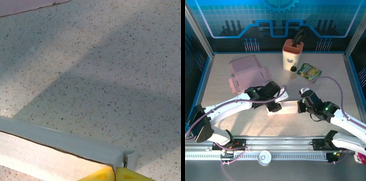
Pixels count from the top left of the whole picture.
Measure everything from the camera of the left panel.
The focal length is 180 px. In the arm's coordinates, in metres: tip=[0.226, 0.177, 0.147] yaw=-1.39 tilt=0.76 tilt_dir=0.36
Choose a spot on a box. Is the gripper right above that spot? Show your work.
Box: pixel (35, 150)
Where the gripper would land: (134, 169)
Error right in the image ≈ -0.047 m
Error up in the image ≈ 0.015 m
Image right, in the arm's axes = (cos(yaw), sin(yaw)) = (cos(-1.39), sin(-1.39)) = (0.180, -0.984)
Image up, in the arm's axes = (-sin(yaw), cos(yaw)) = (0.984, 0.180)
Move = error right × image right + error up × image up = -0.047 × (0.180, -0.984) + 0.015 × (0.984, 0.180) = (0.006, 0.049) m
Goal = tip + move = (0.226, 0.177) + (0.006, 0.049) = (0.232, 0.226) m
Length of the move = √(0.006² + 0.049²) = 0.049 m
Lined up (within 0.02 m)? 0.049 ≥ 0.02, so no
